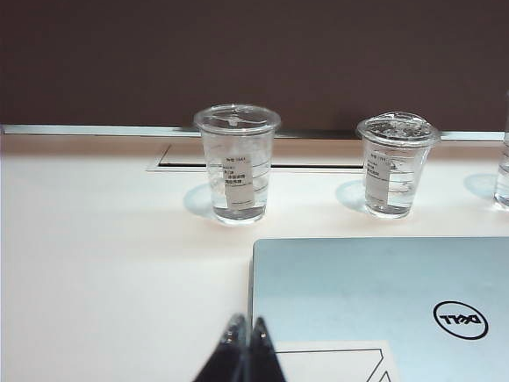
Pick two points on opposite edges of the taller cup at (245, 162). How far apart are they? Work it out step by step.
Real size ≈ 13.9 cm
Endpoints: (233, 104), (258, 218)
Apparent size = √((258 − 233)² + (218 − 104)²) = 117 px
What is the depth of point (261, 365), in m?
0.08
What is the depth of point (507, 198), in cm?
52.2
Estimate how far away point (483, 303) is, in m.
0.33
